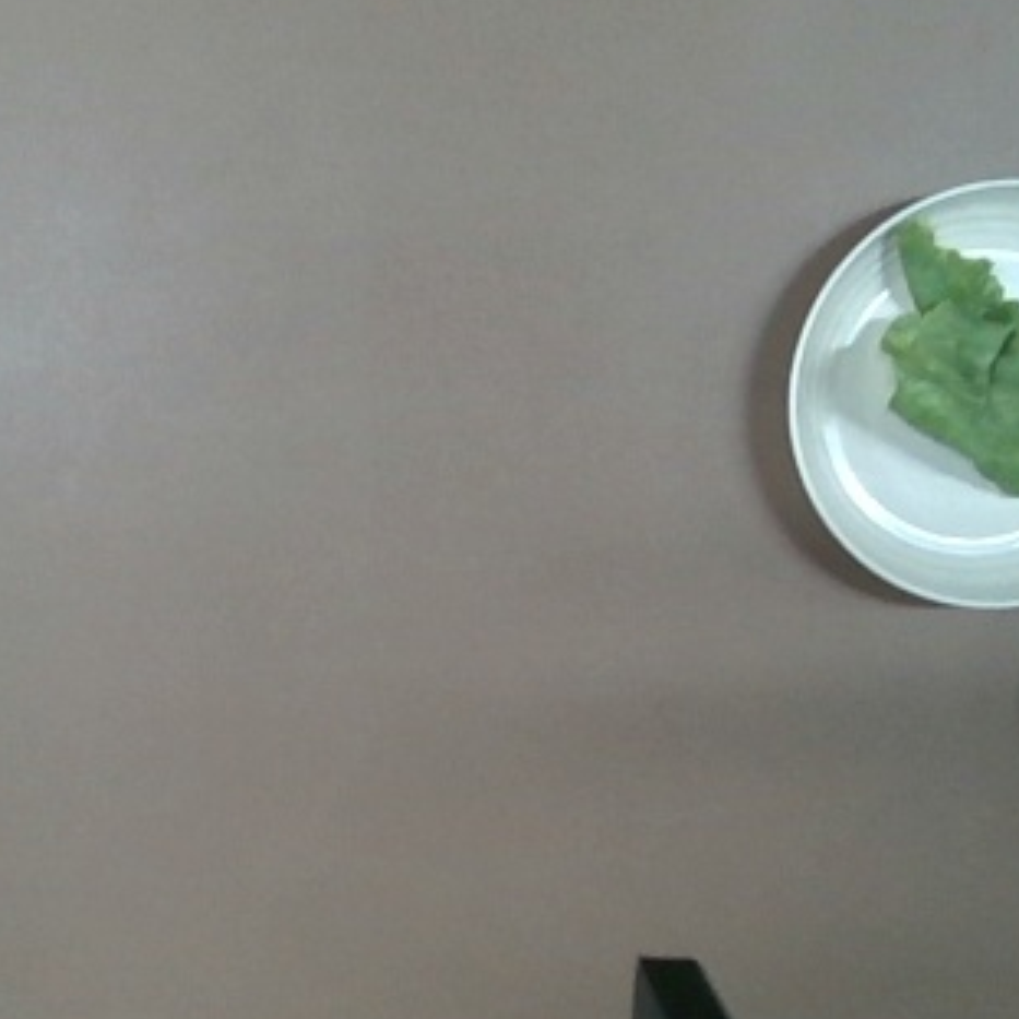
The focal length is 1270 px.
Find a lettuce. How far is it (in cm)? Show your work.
Location: (984, 368)
Edges: (921, 435), (1018, 299)
Size in pixels = sqrt((1018 - 921)^2 + (435 - 299)^2) = 167 px
Physical size ≈ 7.7 cm
Depth = focal length * physical size / size in pixels = 1270 * 7.7 / 167 = 58.6 cm
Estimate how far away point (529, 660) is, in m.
0.628
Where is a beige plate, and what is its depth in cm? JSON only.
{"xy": [869, 460], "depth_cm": 60.3}
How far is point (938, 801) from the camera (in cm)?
63.1
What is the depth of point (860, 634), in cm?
62.3
